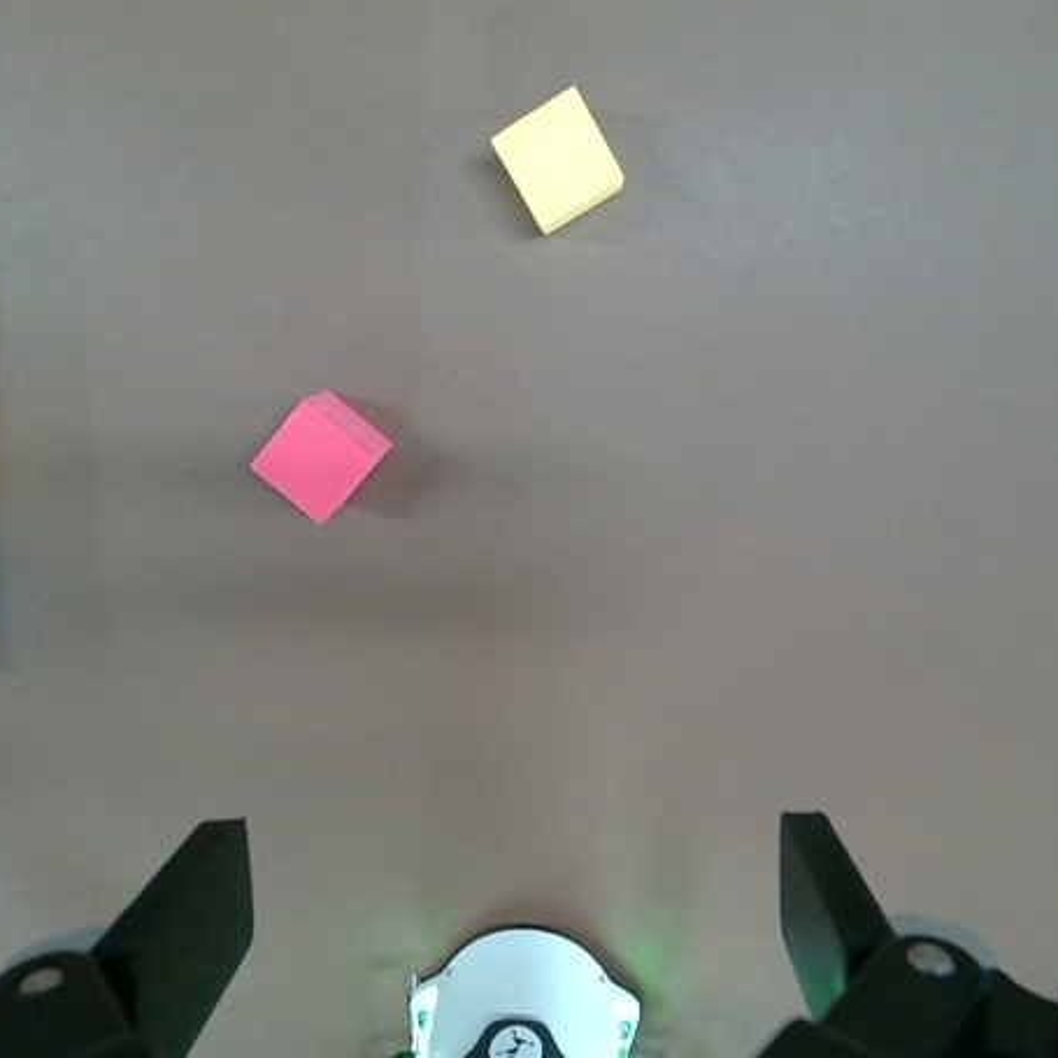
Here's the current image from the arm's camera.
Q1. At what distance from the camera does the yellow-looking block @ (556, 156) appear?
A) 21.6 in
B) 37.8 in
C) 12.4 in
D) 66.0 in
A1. A

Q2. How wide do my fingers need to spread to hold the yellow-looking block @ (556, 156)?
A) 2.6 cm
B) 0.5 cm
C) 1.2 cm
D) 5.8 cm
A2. D

